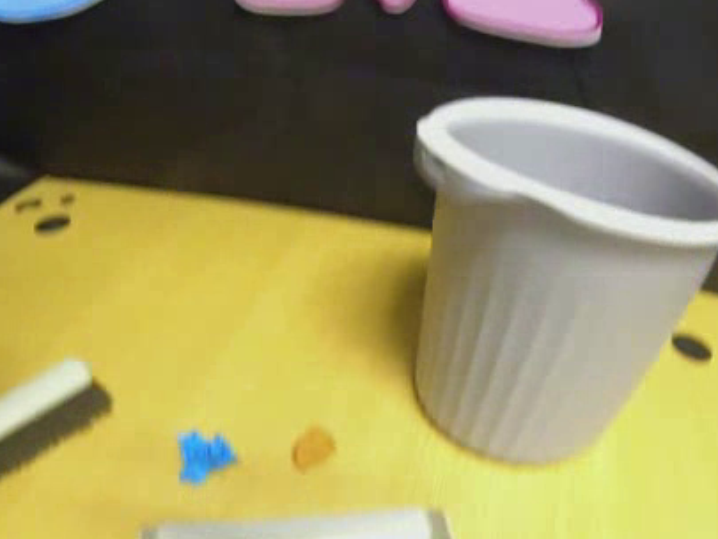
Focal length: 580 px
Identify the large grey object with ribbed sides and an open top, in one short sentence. It is a plastic bucket or bin.
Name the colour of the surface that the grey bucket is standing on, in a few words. a yellow surface
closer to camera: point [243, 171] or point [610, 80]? Point [610, 80]
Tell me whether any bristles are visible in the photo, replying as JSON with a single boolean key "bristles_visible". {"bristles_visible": true}
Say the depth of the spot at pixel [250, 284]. 24.0 inches
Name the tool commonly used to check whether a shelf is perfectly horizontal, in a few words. a spirit level
